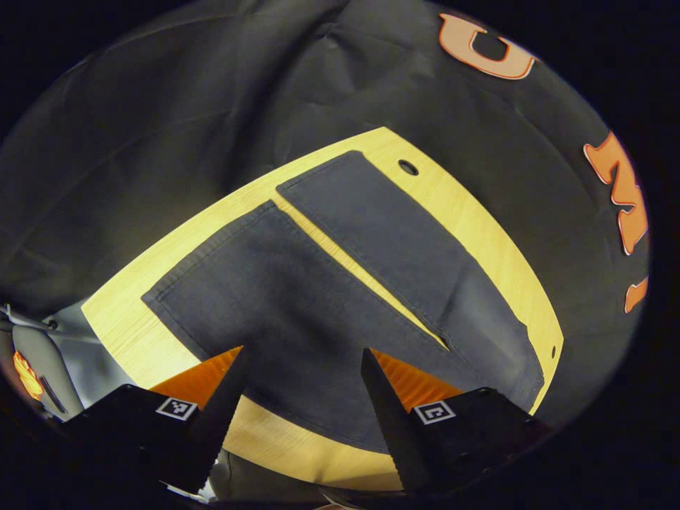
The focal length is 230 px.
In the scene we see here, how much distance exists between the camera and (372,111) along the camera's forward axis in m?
0.661

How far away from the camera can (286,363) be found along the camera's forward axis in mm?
236

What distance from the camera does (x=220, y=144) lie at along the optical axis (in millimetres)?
588

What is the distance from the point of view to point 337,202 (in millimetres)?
391

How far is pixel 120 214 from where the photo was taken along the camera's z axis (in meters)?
0.451

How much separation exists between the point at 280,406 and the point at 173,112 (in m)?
0.734

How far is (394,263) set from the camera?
372 mm

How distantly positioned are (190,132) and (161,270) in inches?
20.43

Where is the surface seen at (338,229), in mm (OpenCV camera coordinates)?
(-2, -47, 362)

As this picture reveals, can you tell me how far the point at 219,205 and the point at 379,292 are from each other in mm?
287

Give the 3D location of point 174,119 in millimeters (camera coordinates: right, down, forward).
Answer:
(-414, -418, 371)

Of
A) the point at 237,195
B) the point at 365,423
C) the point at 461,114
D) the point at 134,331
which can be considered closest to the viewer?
the point at 134,331

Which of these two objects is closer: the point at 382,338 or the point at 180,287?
the point at 180,287

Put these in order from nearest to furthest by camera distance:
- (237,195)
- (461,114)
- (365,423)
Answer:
(365,423), (237,195), (461,114)

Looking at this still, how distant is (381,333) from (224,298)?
0.218 meters

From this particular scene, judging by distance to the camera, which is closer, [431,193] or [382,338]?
[382,338]

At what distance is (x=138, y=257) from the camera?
0.218 meters

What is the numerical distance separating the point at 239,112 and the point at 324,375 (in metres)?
0.791

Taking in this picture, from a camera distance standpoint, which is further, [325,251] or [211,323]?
[325,251]

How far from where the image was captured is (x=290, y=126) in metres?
0.708

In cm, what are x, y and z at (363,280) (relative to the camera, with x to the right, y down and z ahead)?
(3.6, 4.3, 33.3)

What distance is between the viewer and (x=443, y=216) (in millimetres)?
501

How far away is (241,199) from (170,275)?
0.172 m
